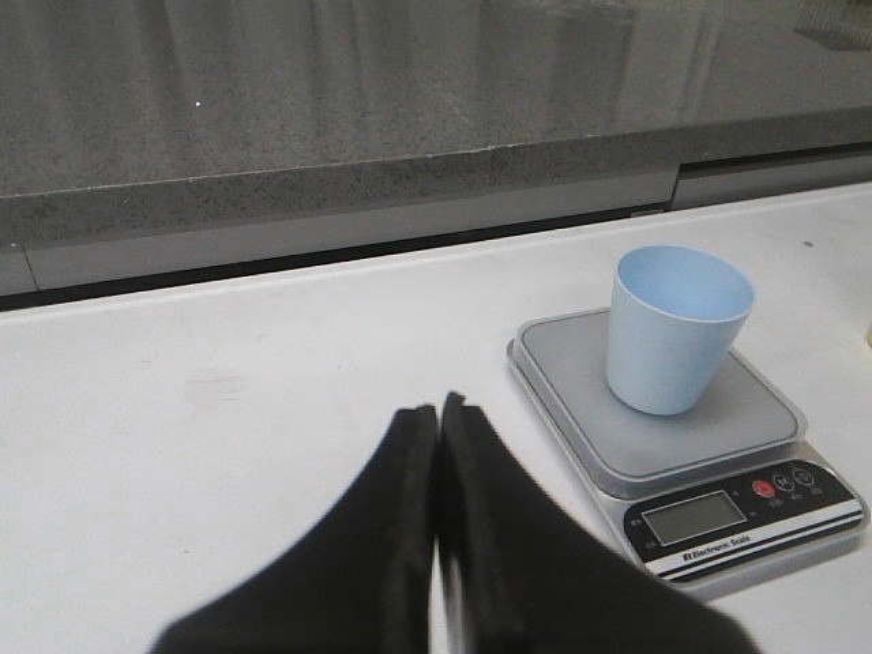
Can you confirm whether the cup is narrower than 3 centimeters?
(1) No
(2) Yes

1

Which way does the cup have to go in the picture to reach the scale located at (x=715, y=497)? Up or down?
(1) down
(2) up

1

